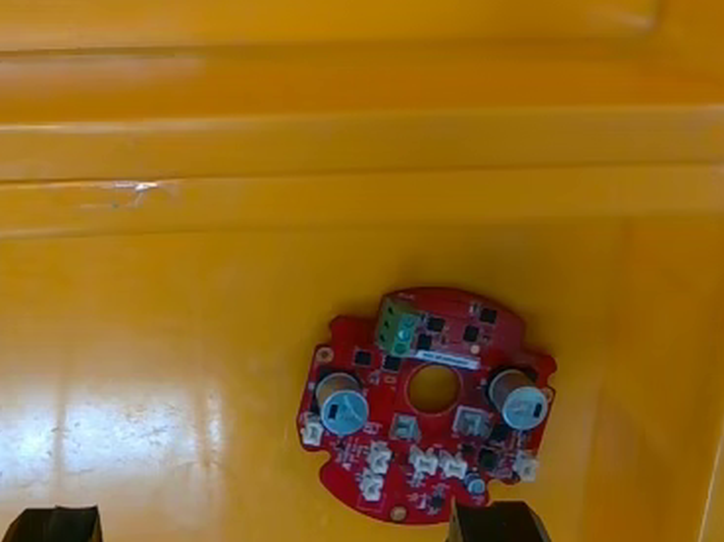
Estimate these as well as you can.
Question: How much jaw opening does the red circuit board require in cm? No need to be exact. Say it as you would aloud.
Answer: nine centimetres

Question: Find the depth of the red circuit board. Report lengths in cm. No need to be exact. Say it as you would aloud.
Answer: twenty-eight centimetres

